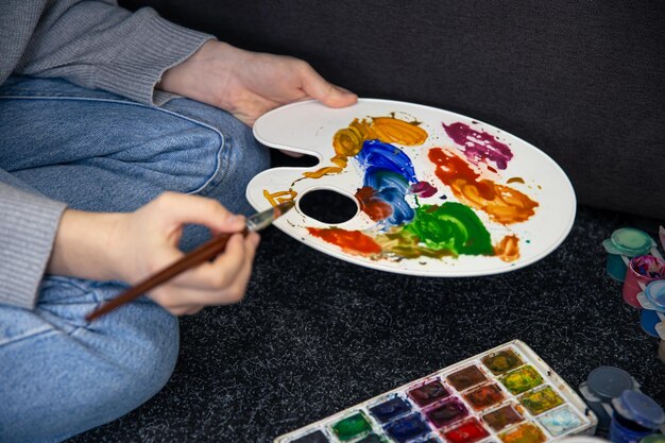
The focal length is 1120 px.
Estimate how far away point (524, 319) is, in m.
0.887
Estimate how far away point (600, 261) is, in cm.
94.0
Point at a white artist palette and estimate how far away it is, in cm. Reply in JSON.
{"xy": [431, 172], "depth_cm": 82.8}
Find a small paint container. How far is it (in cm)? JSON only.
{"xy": [606, 391], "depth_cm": 77.6}
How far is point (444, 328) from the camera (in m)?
0.878
